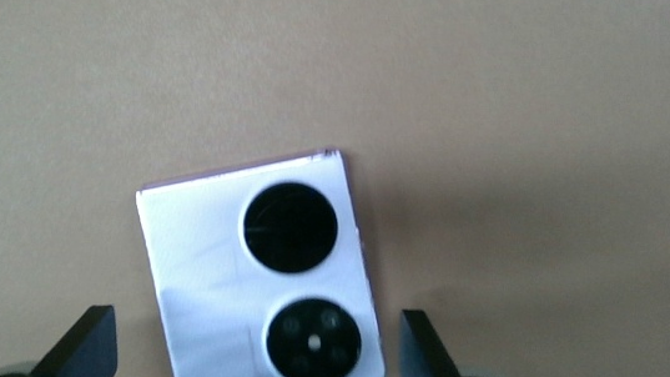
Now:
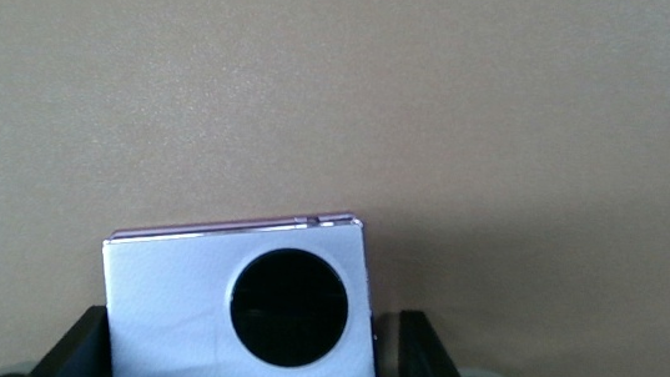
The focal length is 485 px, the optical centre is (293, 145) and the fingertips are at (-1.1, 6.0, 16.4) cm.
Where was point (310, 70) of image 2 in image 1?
[297, 34]
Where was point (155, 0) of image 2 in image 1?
out of view
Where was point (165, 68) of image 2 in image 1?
[175, 42]
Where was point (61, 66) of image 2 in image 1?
[88, 49]
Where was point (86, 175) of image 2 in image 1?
[119, 138]
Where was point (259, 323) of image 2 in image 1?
[268, 243]
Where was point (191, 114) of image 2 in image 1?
[200, 80]
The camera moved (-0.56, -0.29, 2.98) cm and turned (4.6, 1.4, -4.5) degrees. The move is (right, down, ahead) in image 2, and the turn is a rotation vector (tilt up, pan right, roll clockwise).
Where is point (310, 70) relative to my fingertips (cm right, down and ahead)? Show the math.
Same point in image 1: (297, 34)
Lens distortion: small
Corrected for the turn = (297, 34) rotated by (-4.6, -1.4, 4.5) degrees = (292, 74)
Shift in x = 292 − 310 = -18 px
Pixels from centre = 292 − 293 = -1 px
Depth = (focal length × move right − pixels from centre × move ahead) / shift = (485 × (-0.56) − (-1) × 2.98) / (-18) = (-271.6 − (-2.98)) / (-18) = -268.62 / (-18) = 14.9 cm
Right of the camera = (x − centre x) × depth / focal length = (310 − 293) × 14.9 / 485 = 0.5 cm
Down from the camera = (y − centre y) × depth / focal length = (70 − 145) × 14.9 / 485 = -2.3 cm
Offset = (right, down, depth) − fingertips = (0.5, -2.3, 14.9) − (-1.1, 6.0, 16.4) = (1.6, -8.3, -1.5) cm
Between the fingers? no
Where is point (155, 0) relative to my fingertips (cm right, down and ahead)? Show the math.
Same point in image 1: out of view, so can't triangulate
Depth by eye ≈ 15.9 cm
Right of the camera = (x − centre x) × depth / focal length = (155 − 293) × 15.9 / 485 = -4.5 cm
Down from the camera = (y − centre y) × depth / focal length = (0 − 145) × 15.9 / 485 = -4.8 cm
Offset = (right, down, depth) − fingertips = (-4.5, -4.8, 15.9) − (-1.1, 6.0, 16.4) = (-3.4, -10.8, -0.5) cm
Between the fingers? no
